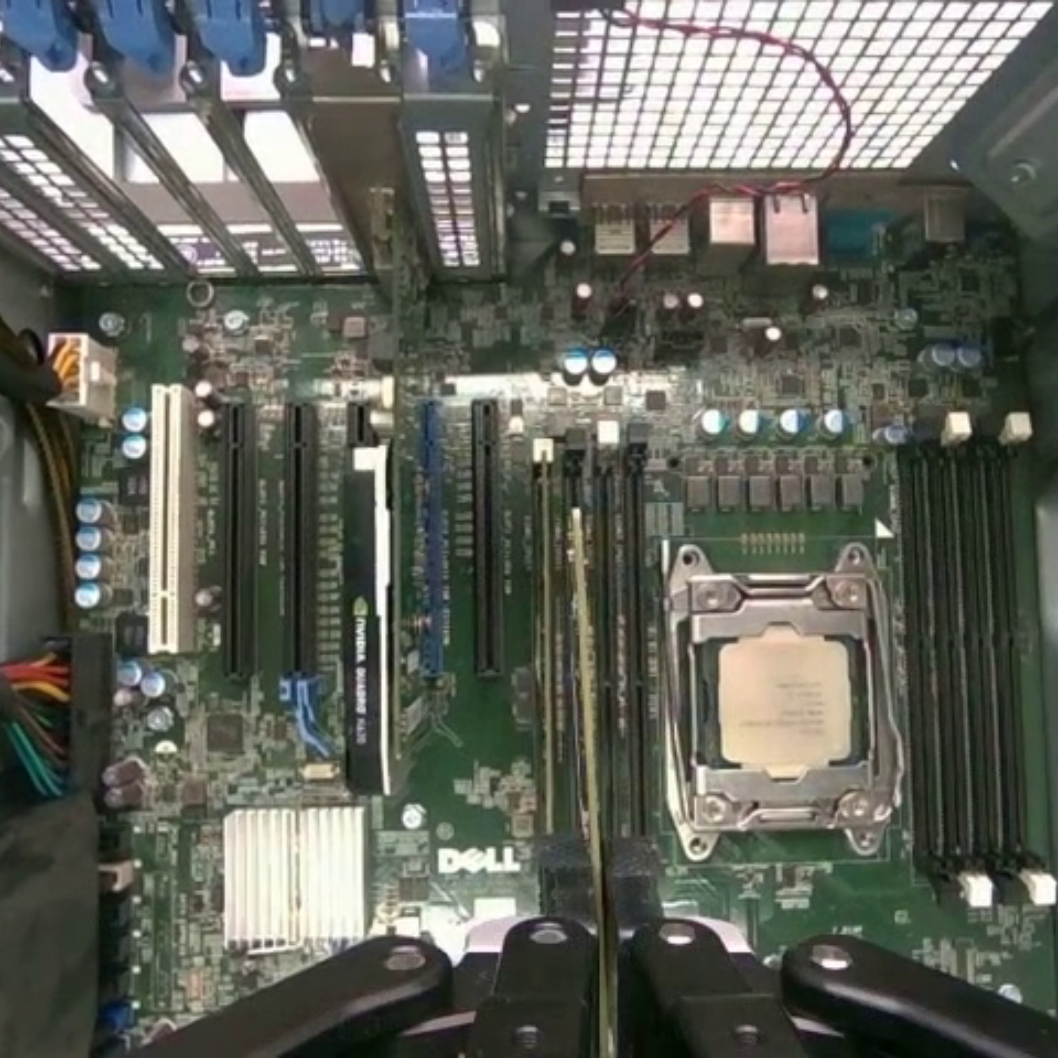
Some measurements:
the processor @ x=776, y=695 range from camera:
11.1 inches
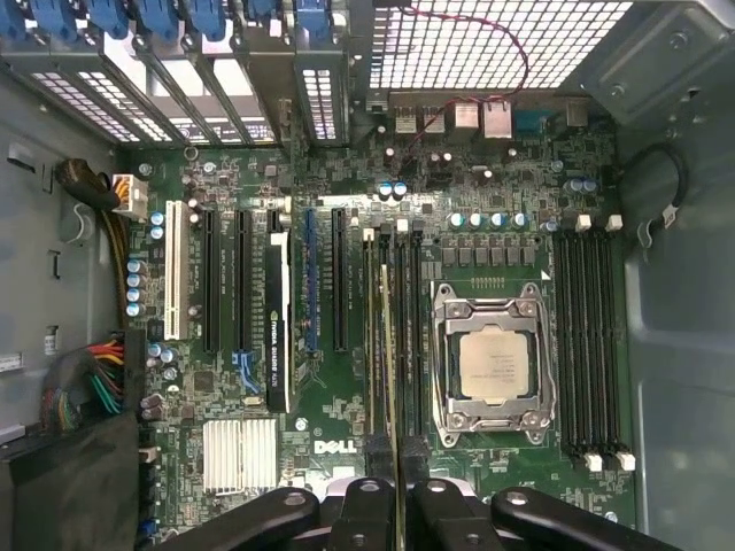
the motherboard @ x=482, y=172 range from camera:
11.6 inches
